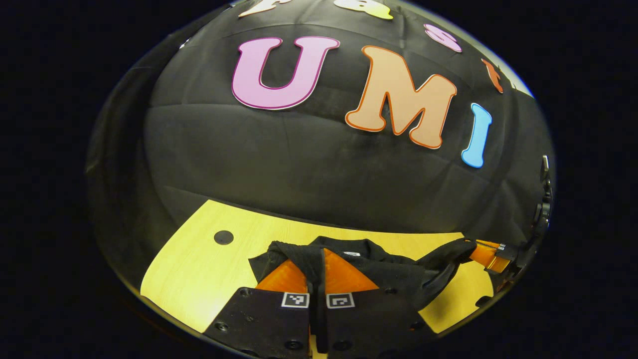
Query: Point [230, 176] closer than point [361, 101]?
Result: No.
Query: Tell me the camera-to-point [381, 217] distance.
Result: 52.6 centimeters.
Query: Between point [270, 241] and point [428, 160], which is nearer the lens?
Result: Point [270, 241].
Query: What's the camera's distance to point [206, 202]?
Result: 46.5 centimeters.
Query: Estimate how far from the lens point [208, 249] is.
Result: 28.3 centimeters.
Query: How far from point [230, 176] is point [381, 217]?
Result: 54.8 centimeters.
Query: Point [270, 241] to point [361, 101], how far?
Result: 49.4 centimeters.
